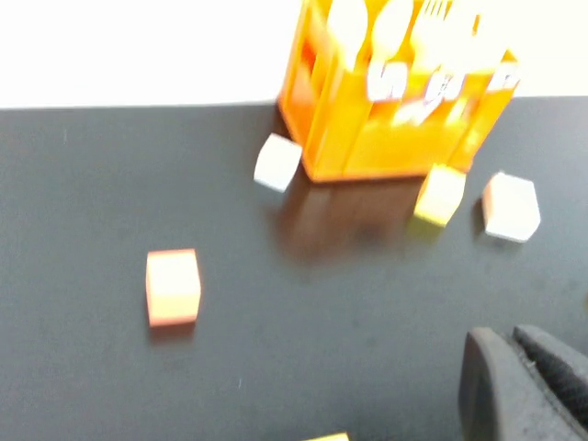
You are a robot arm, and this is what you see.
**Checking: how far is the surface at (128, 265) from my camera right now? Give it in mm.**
465 millimeters.

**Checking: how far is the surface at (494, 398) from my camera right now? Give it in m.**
0.087 meters.

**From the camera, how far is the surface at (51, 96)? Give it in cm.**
57.5 centimeters.

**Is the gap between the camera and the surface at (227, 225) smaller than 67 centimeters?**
Yes.

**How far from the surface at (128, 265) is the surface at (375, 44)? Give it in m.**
0.313 meters.

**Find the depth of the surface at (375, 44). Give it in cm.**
54.4 centimeters.

